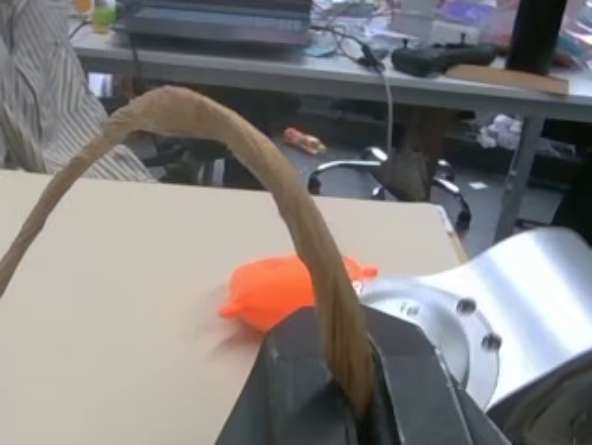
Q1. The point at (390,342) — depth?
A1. 7.7 cm.

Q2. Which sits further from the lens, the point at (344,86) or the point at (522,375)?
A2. It's the point at (344,86).

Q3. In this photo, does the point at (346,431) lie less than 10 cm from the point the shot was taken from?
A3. Yep.

